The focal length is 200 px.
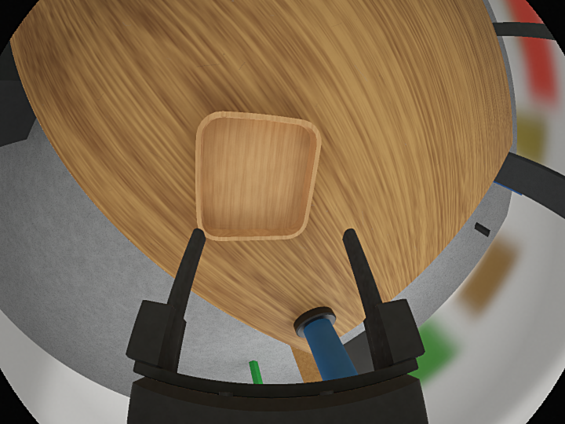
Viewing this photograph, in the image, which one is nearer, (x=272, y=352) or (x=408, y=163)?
(x=408, y=163)

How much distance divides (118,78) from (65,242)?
1348mm

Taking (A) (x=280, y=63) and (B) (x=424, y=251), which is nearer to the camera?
(A) (x=280, y=63)

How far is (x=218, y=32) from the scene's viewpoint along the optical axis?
0.144 meters

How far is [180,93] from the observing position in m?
0.164

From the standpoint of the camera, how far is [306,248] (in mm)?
288

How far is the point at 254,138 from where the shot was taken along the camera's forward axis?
204 mm

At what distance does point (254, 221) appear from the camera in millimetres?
245

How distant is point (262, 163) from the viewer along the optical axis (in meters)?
0.218

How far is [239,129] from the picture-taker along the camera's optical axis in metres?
0.196

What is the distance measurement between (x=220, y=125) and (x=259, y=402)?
21.7 centimetres

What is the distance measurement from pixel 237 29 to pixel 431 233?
20.68 inches

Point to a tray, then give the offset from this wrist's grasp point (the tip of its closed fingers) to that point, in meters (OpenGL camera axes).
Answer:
[254,175], offset (-0.026, 0.057, -0.086)

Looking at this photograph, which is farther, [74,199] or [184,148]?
[74,199]

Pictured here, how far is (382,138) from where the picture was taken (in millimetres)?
247

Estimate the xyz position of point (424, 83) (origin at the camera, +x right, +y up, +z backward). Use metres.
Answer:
(0.234, 0.212, -0.225)

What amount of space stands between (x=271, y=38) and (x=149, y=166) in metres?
0.196

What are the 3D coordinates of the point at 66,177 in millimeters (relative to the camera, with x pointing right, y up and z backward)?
(-1138, 184, -601)
